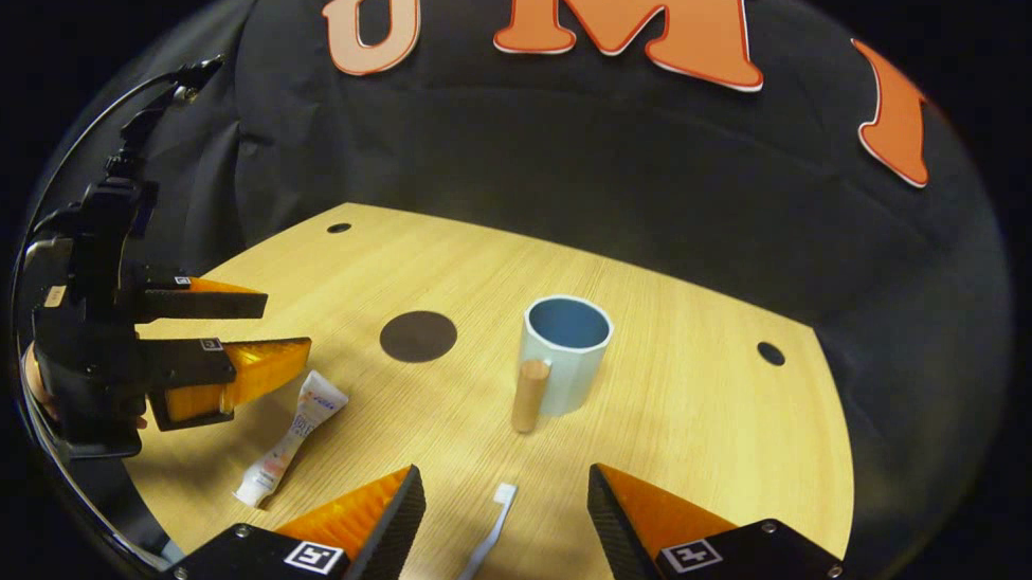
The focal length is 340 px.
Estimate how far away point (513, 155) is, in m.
0.468
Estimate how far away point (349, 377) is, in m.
0.339
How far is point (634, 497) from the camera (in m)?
0.106
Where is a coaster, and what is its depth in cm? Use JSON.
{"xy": [418, 336], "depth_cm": 39.5}
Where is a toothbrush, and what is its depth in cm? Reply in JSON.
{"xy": [470, 562], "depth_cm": 19.5}
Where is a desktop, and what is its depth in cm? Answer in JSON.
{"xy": [701, 435], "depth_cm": 29.4}
